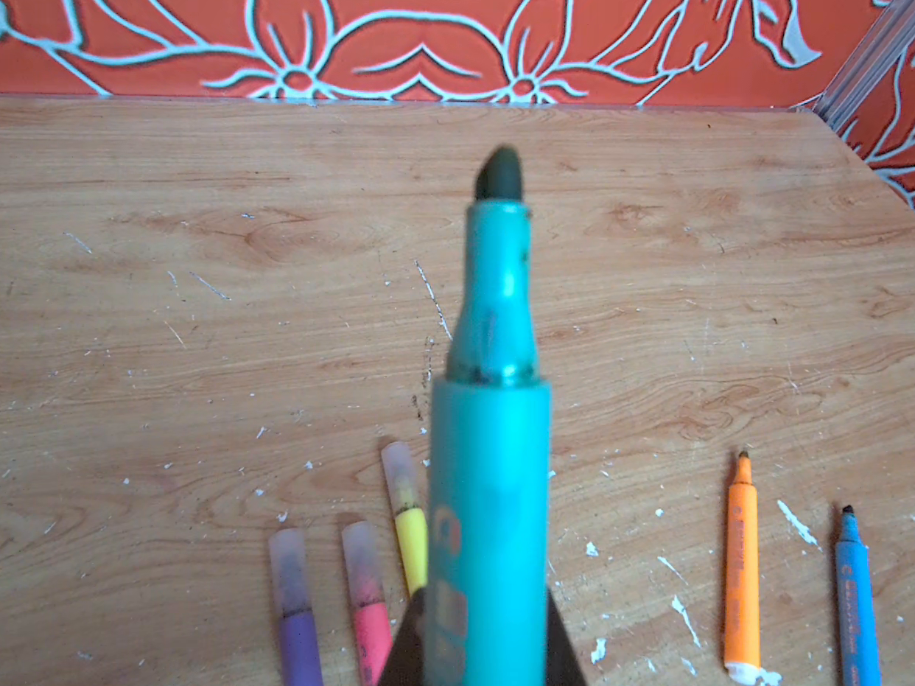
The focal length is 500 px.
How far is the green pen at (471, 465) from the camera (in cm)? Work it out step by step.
Physical span ≈ 1.4 cm
Edges: (430, 465), (547, 467)
Span in pixels = √((547 - 430)² + (467 - 465)²) = 117 px
Distance = focal length · physical span / span in pixels = 500 · 1.4 / 117 = 6.0 cm
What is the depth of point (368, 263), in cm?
35.8
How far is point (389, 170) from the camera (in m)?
0.419
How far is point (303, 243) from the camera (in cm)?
35.6
